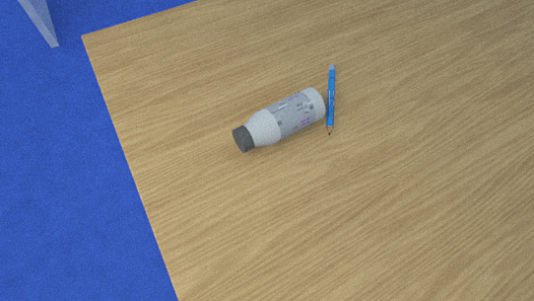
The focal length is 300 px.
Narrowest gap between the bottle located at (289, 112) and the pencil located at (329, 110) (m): 0.008 m
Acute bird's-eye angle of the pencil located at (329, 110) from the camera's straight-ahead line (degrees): 7 deg
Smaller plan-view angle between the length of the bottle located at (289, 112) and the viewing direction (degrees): 55 deg
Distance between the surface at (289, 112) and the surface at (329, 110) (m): 0.073 m
